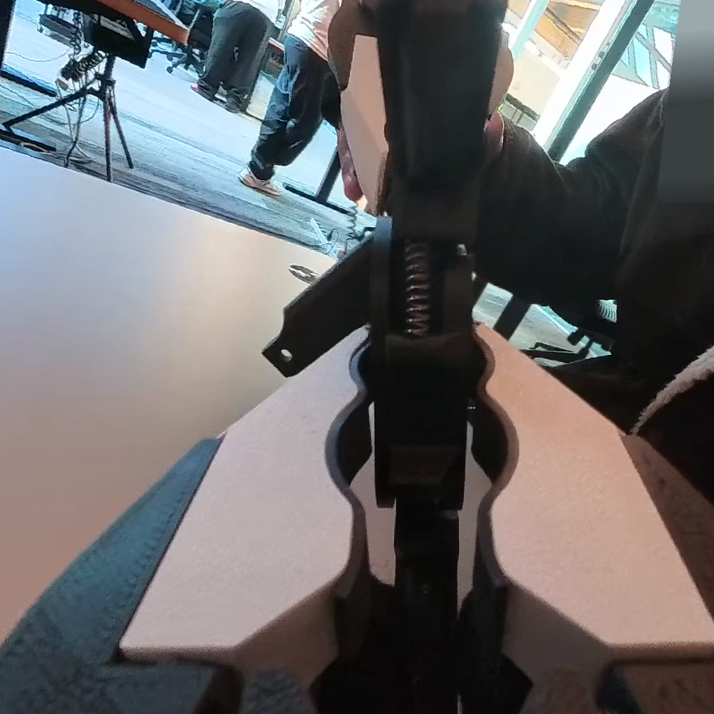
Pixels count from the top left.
(1) Can you estimate how far the spot at (55, 630) is from the spot at (513, 145) in mm?
Solution: ~445 millimeters
(2) Can you measure the spot at (534, 476) to the spot at (488, 346) in mm?
Solution: ~40 millimeters
(3) Range to the spot at (554, 244) in mm?
Solution: ~474 millimeters
